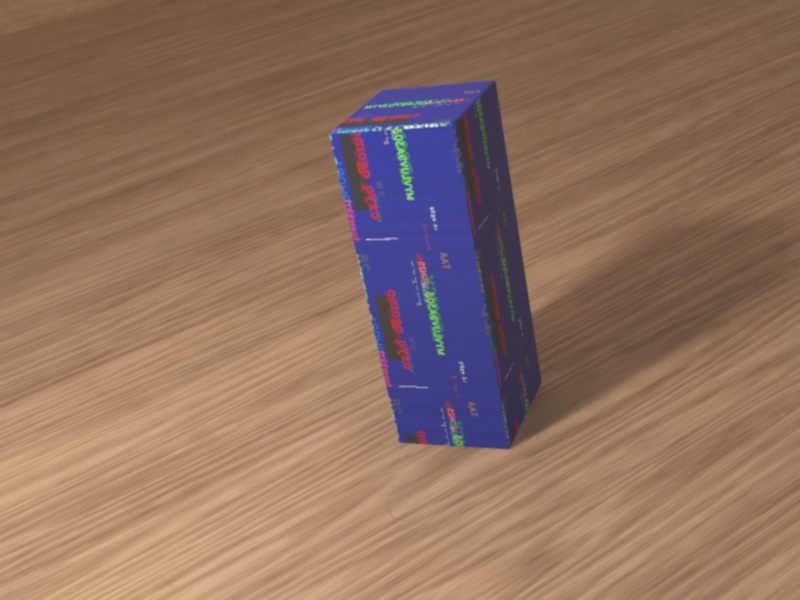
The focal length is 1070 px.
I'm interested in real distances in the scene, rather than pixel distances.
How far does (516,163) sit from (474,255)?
1.639ft

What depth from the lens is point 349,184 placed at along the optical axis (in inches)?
21.96

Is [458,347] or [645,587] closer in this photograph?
[645,587]

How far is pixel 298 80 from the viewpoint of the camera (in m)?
1.525

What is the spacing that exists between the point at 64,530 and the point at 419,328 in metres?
0.237

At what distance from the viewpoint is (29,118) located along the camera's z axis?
1639mm

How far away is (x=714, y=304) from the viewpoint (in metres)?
0.708

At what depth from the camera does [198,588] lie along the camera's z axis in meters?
0.544

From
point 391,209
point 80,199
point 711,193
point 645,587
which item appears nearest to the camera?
point 645,587

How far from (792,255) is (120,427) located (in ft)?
1.567

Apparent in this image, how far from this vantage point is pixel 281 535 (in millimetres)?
571

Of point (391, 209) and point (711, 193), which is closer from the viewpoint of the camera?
point (391, 209)

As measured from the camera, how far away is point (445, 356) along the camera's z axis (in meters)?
0.587

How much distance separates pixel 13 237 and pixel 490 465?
2.354 ft

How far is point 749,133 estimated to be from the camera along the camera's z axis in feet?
3.231

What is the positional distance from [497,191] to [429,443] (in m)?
0.152

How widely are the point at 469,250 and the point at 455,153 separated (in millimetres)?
53

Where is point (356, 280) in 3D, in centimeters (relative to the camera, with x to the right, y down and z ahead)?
(-3.5, -1.6, 85.4)

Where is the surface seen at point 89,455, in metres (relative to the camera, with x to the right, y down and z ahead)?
(-0.199, 0.100, 0.685)

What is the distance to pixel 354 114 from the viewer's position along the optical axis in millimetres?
569

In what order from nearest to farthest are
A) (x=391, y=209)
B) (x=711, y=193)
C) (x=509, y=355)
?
1. (x=391, y=209)
2. (x=509, y=355)
3. (x=711, y=193)

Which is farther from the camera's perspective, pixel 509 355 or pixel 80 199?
pixel 80 199

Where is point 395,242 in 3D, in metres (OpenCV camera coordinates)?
(-0.002, -0.030, 0.564)
